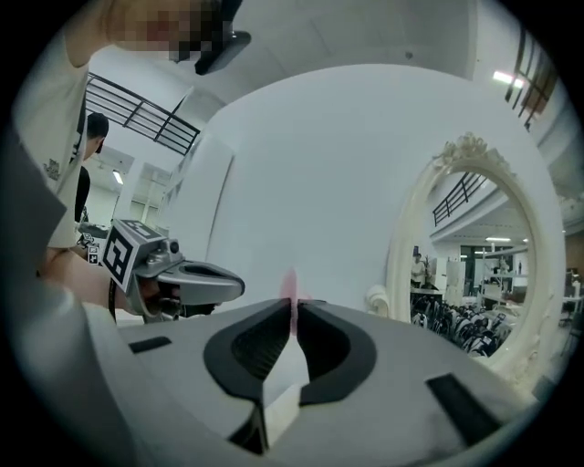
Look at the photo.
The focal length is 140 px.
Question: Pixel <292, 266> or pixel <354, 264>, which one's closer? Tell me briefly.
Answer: Going with pixel <354, 264>.

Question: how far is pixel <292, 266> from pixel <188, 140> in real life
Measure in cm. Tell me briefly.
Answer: About 401.8 cm, straight-line.

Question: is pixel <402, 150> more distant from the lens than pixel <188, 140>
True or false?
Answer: False.

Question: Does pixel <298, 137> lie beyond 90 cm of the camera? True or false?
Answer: False.

